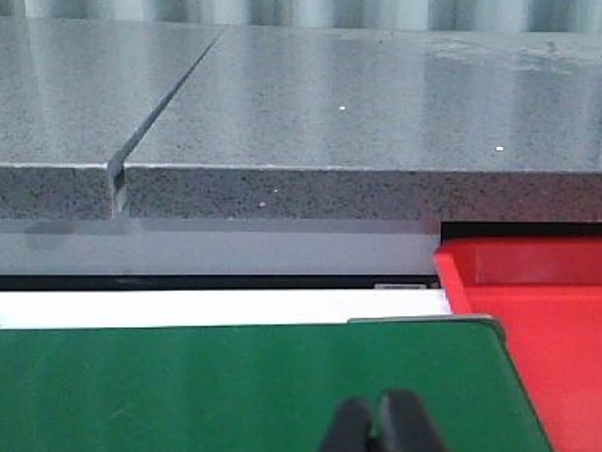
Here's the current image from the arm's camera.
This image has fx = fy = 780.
the point at (136, 310) depth from viewpoint ... 0.544 m
d(the point at (243, 400), the point at (136, 310)) ... 0.231 m
the point at (431, 363) ↔ the point at (93, 133) distance ... 0.344 m
the point at (26, 261) camera depth ... 0.568 m
the point at (243, 400) depth estimate ... 0.330 m
the point at (101, 128) z-depth ... 0.601 m
which farther the point at (417, 243) or the point at (431, 363) ... the point at (417, 243)
the point at (93, 133) camera distance ... 0.592 m
